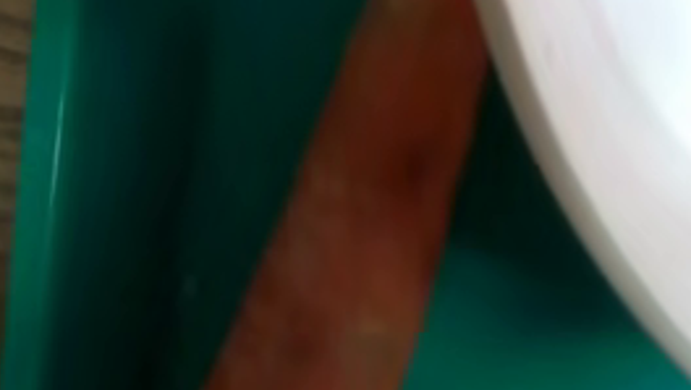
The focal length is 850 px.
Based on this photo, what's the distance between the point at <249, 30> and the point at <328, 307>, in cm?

3.6 cm

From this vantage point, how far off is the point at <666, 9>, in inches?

3.7 in

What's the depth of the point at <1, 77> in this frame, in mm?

105 mm

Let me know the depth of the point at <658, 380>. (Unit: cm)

10.6 cm

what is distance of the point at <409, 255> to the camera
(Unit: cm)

8.7 cm

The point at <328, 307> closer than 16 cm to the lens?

Yep

